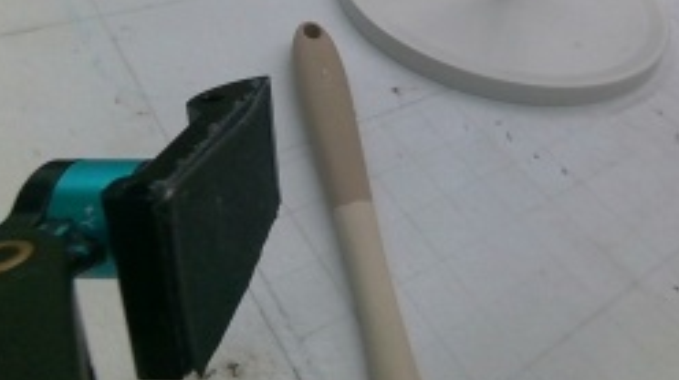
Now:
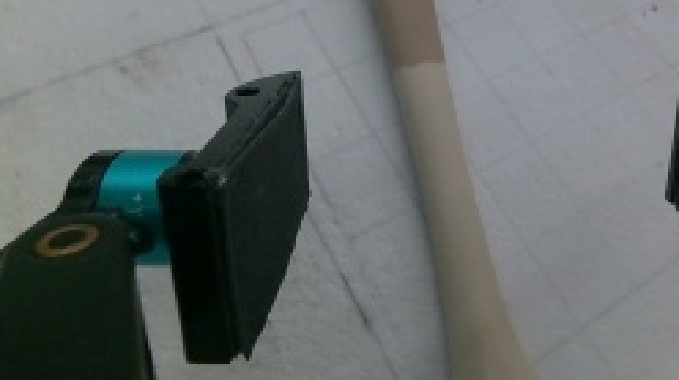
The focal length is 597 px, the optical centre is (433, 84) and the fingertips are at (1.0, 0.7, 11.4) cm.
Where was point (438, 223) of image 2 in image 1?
[369, 323]
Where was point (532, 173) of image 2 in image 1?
[443, 283]
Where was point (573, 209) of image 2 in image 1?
[475, 309]
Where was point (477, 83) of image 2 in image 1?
[399, 218]
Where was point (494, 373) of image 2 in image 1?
out of view
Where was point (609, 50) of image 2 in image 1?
[501, 189]
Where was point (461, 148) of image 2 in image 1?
[386, 266]
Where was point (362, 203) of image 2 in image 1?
[309, 312]
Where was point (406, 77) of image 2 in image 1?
[343, 213]
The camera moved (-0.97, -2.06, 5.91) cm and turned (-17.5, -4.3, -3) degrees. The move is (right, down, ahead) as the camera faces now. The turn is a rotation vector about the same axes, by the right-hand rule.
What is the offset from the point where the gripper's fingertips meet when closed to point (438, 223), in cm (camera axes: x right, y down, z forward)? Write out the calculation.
In image 1: (369, 323)
Lens distortion: small
Corrected for the turn = (369, 323) rotated by (17.5, 4.3, 3) degrees = (410, 126)
Disparity in y = 126 - 223 = -97 px
Pixels from centre = 126 - 84 = 42 px
Depth = (focal length * move down - pixels from centre * move ahead) / disparity = (597 * (-2.06) - 42 * 5.91) / (-97) = (-1229.82 - 248.22) / (-97) = -1478.04 / (-97) = 15.2 cm
Right of the camera = (x - centre x) * depth / focal length = (438 - 433) * 15.2 / 597 = 0.1 cm
Down from the camera = (y - centre y) * depth / focal length = (223 - 84) * 15.2 / 597 = 3.5 cm
Offset = (right, down, depth) - fingertips = (0.1, 3.5, 15.2) - (1.0, 0.7, 11.4) = (-0.9, 2.8, 3.8) cm
Between the fingers? no
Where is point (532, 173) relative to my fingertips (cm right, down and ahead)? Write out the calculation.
In image 1: (443, 283)
Lens distortion: small
Corrected for the turn = (443, 283) rotated by (17.5, 4.3, 3) degrees = (481, 95)
Disparity in y = 95 - 173 = -78 px
Pixels from centre = 95 - 84 = 11 px
Depth = (focal length * move down - pixels from centre * move ahead) / disparity = (597 * (-2.06) - 11 * 5.91) / (-78) = (-1229.82 - 65.01) / (-78) = -1294.83 / (-78) = 16.6 cm
Right of the camera = (x - centre x) * depth / focal length = (532 - 433) * 16.6 / 597 = 2.8 cm
Down from the camera = (y - centre y) * depth / focal length = (173 - 84) * 16.6 / 597 = 2.5 cm
Offset = (right, down, depth) - fingertips = (2.8, 2.5, 16.6) - (1.0, 0.7, 11.4) = (1.8, 1.8, 5.2) cm
Between the fingers? no
